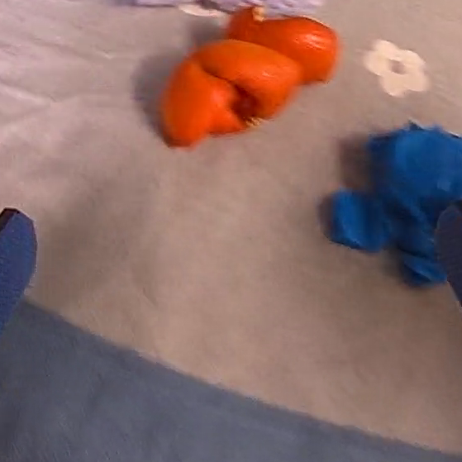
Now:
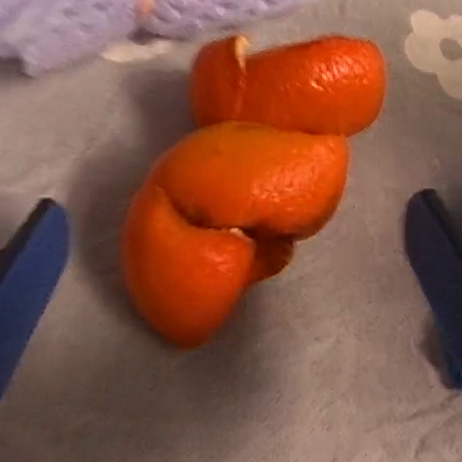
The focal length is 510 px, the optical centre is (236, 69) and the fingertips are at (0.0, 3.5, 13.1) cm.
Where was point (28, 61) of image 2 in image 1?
out of view
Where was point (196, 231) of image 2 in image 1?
[209, 77]
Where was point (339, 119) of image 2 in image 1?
[302, 63]
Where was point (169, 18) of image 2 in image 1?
out of view
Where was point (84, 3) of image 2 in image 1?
out of view
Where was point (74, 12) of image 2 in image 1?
out of view
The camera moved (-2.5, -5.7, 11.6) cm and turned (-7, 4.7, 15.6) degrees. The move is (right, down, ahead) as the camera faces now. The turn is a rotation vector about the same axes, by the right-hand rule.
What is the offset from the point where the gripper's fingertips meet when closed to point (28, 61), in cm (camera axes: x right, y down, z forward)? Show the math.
Same point in image 1: out of view, so can't triangulate
Depth by eye ≈ 16.1 cm
Right of the camera ≈ -7.0 cm
Down from the camera ≈ -0.3 cm
From the fingertips = (right, down, depth) - fingertips = (-7.0, -0.3, 16.1) - (0.0, 3.5, 13.1) = (-7.0, -3.8, 3.0) cm
Between the fingers? no
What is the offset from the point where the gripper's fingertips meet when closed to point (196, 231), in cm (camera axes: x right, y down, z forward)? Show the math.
Same point in image 1: (209, 77)
Lens distortion: small
Corrected for the turn = (209, 77) rotated by (7, -4.7, -15.6) degrees = (162, 28)
Shift in y = 28 - 231 = -203 px
Pixels from centre = 28 - 69 = -41 px
Depth = (focal length × move down - pixels from centre × move ahead) / shift = (510 × (-5.7) - (-41) × 11.6) / (-203) = (-2907 - (-475.6)) / (-203) = -2431.4 / (-203) = 12.0 cm
Right of the camera ≈ -1.0 cm
Down from the camera ≈ 4.0 cm
From the fingertips = (right, down, depth) - fingertips = (-1.0, 4.0, 12.0) - (0.0, 3.5, 13.1) = (-1.0, 0.5, -1.1) cm
Between the fingers? yes
